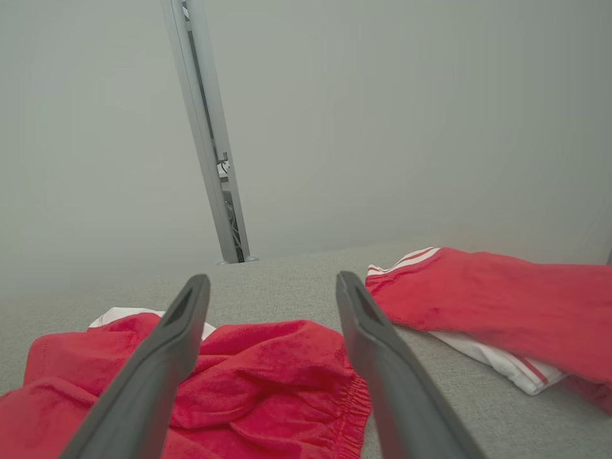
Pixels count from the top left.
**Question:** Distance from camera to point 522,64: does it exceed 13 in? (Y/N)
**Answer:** Y

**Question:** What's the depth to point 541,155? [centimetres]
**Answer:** 73.9 cm

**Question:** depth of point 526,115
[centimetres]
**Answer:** 70.4 cm

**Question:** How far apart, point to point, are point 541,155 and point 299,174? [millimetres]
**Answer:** 530 mm

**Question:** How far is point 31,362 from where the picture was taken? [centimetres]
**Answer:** 24.0 cm

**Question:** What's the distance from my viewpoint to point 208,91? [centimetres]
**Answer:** 64.0 cm

